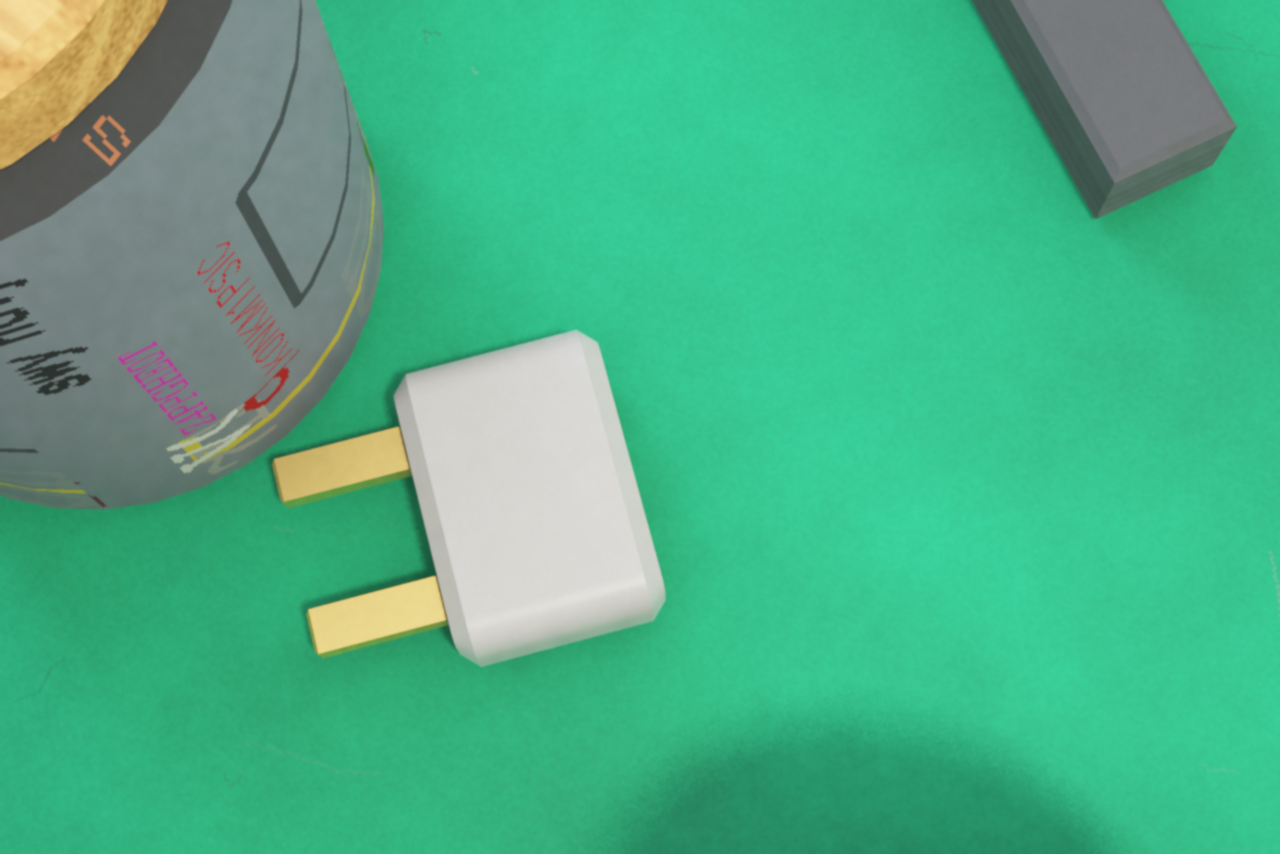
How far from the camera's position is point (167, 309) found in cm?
24.3

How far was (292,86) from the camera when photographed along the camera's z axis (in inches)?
9.54

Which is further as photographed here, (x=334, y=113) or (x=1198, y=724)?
(x=1198, y=724)

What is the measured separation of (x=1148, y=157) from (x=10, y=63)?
16.8 centimetres

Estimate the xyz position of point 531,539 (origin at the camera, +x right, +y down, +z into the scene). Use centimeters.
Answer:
(-1.5, 1.5, 28.9)

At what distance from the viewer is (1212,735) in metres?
0.30

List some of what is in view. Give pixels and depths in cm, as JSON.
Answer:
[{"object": "plug", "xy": [499, 506], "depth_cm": 29.0}]

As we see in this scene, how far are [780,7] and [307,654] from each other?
120 mm

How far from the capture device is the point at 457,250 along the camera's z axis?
1.040ft

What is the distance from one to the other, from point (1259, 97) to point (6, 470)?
0.19m

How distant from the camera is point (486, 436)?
0.961 feet

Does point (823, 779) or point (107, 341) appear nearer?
point (107, 341)

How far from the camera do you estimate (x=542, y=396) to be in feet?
0.96

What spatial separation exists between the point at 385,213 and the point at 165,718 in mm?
80

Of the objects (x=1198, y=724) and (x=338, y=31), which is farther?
(x=338, y=31)

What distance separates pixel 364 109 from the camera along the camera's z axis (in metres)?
0.32

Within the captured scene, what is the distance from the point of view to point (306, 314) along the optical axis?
11.00 inches

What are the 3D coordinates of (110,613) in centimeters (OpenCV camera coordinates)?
(-7.5, 2.6, 30.4)
